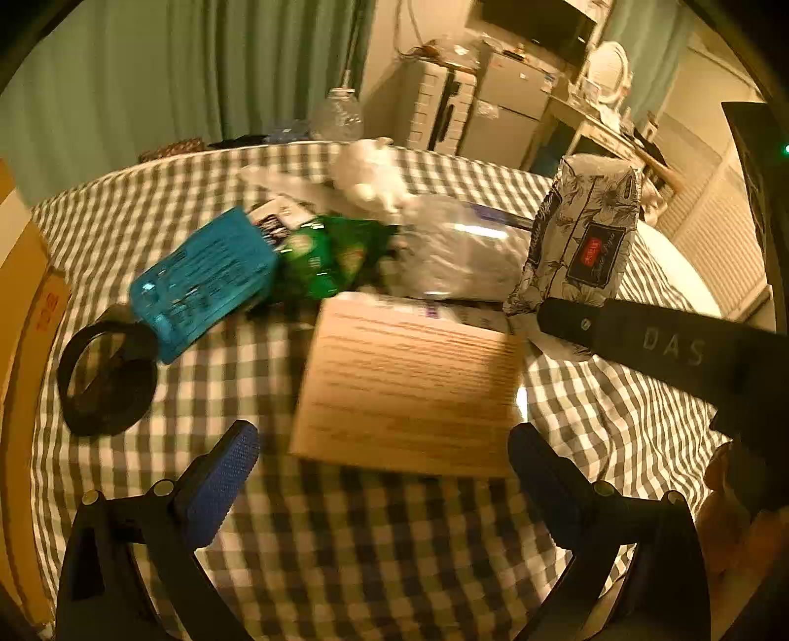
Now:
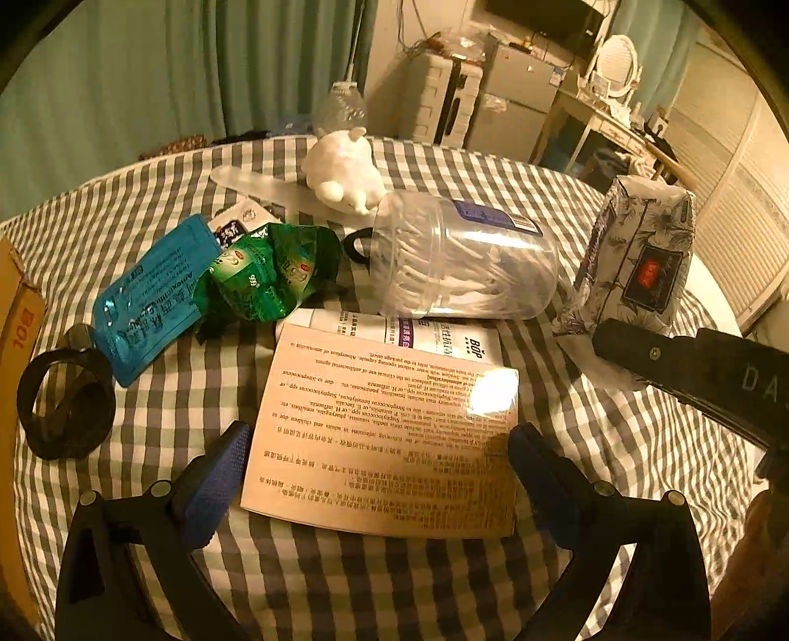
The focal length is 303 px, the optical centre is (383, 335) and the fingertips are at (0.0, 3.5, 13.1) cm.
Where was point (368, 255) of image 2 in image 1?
[395, 249]
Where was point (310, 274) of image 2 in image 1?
[363, 259]
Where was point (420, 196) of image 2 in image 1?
[440, 199]
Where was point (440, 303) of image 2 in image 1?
[459, 288]
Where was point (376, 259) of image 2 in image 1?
[402, 252]
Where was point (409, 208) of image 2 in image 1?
[431, 209]
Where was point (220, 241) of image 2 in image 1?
[261, 232]
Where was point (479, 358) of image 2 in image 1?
[491, 333]
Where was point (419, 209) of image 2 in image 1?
[439, 210]
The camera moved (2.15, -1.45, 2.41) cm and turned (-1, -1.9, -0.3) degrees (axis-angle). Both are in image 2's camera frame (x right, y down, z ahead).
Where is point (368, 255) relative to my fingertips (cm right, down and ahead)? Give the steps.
In image 1: (395, 249)
Lens distortion: small
Corrected for the turn = (395, 249) rotated by (1, 1.9, 0.3) degrees = (406, 243)
Parallax in x = 406 - 368 = 38 px
Pixels from centre = 406 - 383 = 23 px
Depth = (focal length * move right - pixels from centre * move ahead) / parallax = (303 * 2.15 - 23 * 2.41) / 38 = (651.45 - 55.43) / 38 = 596.02 / 38 = 15.7 cm
Right of the camera ~ -0.8 cm
Down from the camera ~ -4.3 cm
From the fingertips = (right, down, depth) - fingertips = (-0.8, -4.3, 15.7) - (0.0, 3.5, 13.1) = (-0.8, -7.8, 2.6) cm
Would closing now pinch that exact spot? no
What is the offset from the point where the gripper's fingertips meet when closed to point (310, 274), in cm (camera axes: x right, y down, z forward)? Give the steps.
In image 1: (363, 259)
Lens distortion: small
Corrected for the turn = (363, 259) rotated by (1, 1.9, 0.3) degrees = (373, 253)
Parallax in x = 373 - 310 = 63 px
Pixels from centre = 373 - 383 = -10 px
Depth = (focal length * move right - pixels from centre * move ahead) / parallax = (303 * 2.15 - (-10) * 2.41) / 63 = (651.45 - (-24.1)) / 63 = 675.55 / 63 = 10.7 cm
Right of the camera = (x - centre x) * depth / focal length = (310 - 383) * 10.7 / 303 = -2.6 cm
Down from the camera = (y - centre y) * depth / focal length = (274 - 335) * 10.7 / 303 = -2.2 cm
From the fingertips = (right, down, depth) - fingertips = (-2.6, -2.2, 10.7) - (0.0, 3.5, 13.1) = (-2.6, -5.7, -2.4) cm
Would closing now pinch that exact spot? no
